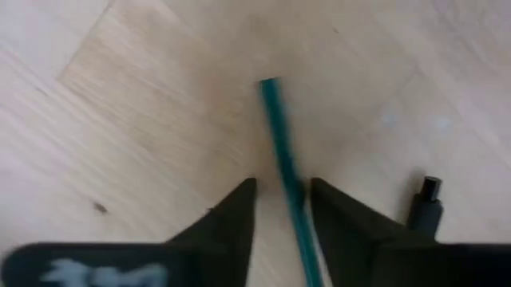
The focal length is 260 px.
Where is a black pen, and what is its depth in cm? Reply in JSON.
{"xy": [424, 201], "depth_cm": 9.8}
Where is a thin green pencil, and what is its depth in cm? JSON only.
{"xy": [281, 143], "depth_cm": 9.5}
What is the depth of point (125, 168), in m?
0.10
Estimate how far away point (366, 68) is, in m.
0.09
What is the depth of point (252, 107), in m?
0.09
